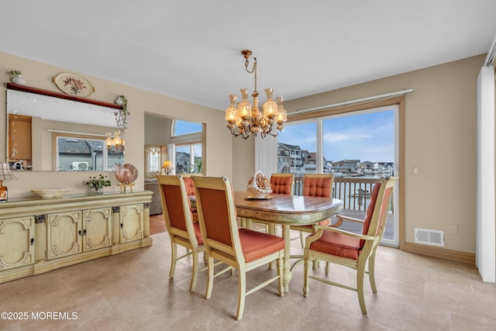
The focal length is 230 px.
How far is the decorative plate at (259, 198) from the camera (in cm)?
255.8
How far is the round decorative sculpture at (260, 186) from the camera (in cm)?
256.5
